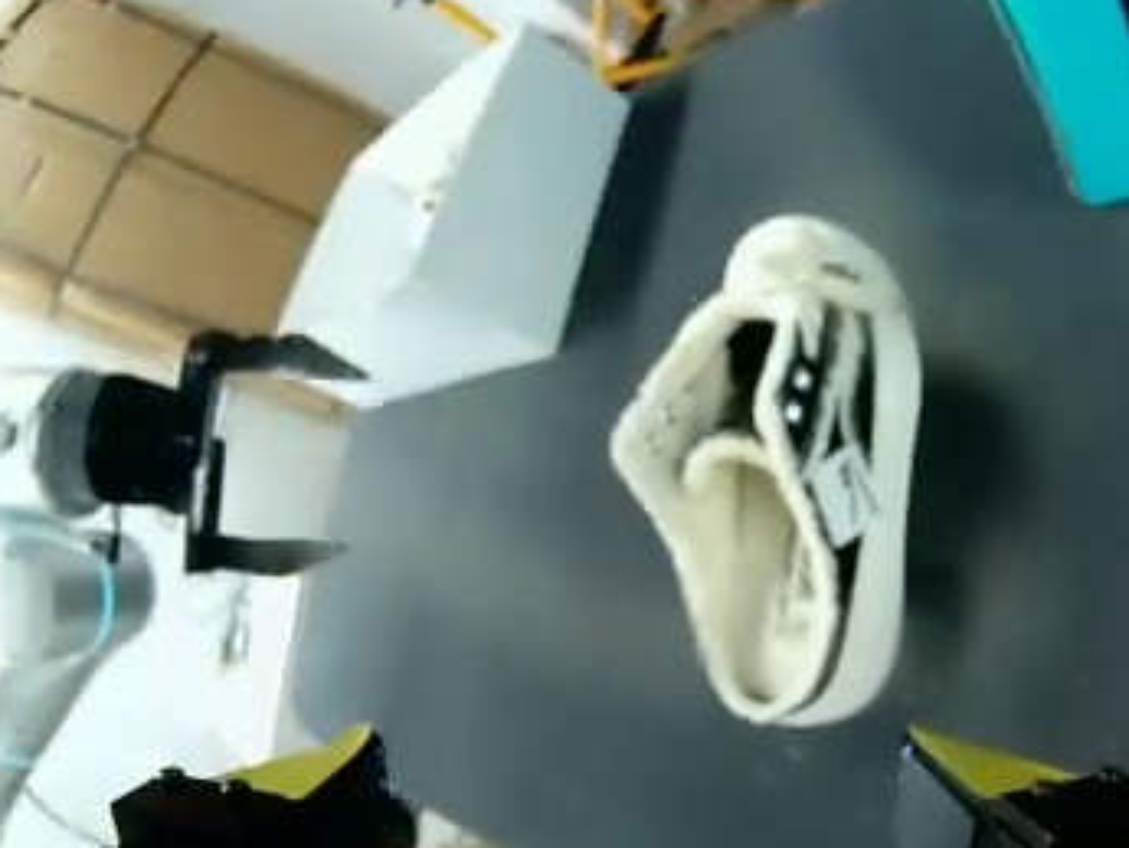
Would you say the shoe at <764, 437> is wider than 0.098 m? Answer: yes
